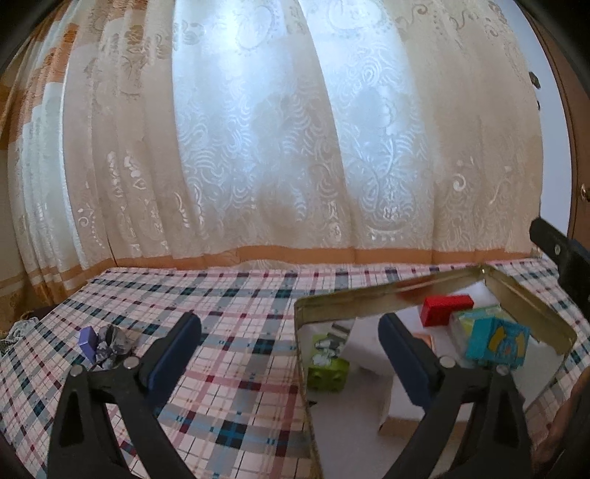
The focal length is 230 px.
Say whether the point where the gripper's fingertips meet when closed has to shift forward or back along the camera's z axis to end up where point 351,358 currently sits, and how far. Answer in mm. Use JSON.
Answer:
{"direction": "forward", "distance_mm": 19}

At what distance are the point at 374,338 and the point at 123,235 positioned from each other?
0.558 meters

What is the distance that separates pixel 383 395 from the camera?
14.8 cm

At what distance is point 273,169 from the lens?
1.166 feet

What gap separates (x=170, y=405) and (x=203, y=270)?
0.961 ft

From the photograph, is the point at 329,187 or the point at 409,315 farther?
the point at 329,187

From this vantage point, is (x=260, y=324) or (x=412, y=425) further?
(x=260, y=324)

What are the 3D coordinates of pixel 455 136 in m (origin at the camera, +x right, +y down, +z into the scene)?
(0.274, -0.190, 0.257)

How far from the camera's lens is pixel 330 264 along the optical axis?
15.49 inches

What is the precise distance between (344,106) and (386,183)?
137 mm

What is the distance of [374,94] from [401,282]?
0.270 metres

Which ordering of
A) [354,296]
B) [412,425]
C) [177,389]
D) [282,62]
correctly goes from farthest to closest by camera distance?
1. [282,62]
2. [354,296]
3. [177,389]
4. [412,425]

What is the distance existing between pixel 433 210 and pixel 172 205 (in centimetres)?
47.2

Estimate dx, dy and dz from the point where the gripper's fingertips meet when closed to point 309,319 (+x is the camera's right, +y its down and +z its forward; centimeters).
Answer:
(2.3, 3.8, 10.5)

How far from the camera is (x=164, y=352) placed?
71 millimetres

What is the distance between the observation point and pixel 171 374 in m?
0.069

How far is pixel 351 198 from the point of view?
0.345 meters

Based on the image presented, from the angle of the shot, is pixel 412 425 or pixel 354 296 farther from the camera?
pixel 354 296

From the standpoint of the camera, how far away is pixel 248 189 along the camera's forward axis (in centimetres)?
39.2

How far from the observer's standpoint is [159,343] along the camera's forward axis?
0.247ft

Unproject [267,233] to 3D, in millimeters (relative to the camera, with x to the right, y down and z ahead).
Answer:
(-38, -35, 409)

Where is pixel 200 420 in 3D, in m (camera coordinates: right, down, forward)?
(-0.076, 0.145, 0.144)

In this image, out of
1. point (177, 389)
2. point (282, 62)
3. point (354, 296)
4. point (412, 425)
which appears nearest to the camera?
point (412, 425)

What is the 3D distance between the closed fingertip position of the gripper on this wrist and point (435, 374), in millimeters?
89

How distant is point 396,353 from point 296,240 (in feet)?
1.034

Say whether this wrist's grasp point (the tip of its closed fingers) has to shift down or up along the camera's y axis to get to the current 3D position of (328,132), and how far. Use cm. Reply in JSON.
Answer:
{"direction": "up", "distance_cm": 20.9}

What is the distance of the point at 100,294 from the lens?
356 mm
